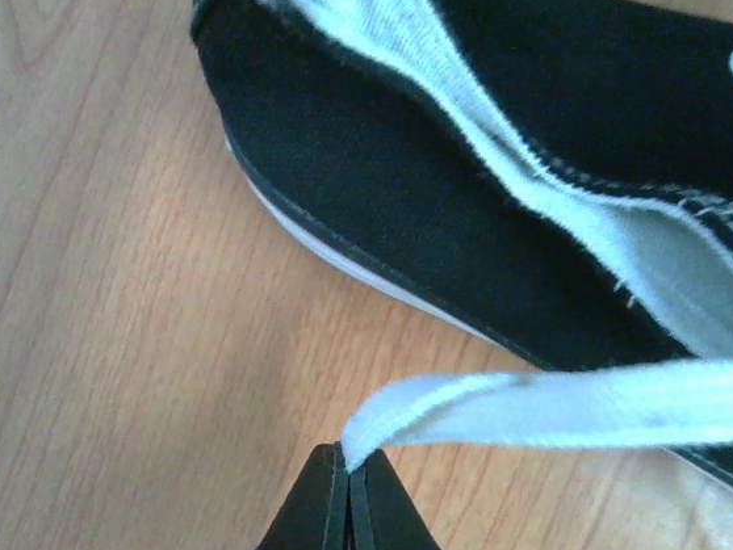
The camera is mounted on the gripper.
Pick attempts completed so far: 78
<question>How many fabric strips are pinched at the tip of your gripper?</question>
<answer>One</answer>
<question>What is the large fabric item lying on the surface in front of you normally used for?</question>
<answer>Wearing on a foot</answer>
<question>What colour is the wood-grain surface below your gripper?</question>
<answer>Light brown</answer>
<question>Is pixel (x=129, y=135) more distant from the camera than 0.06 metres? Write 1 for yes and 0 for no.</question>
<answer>1</answer>
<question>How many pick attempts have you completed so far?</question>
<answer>78 pick attempts</answer>
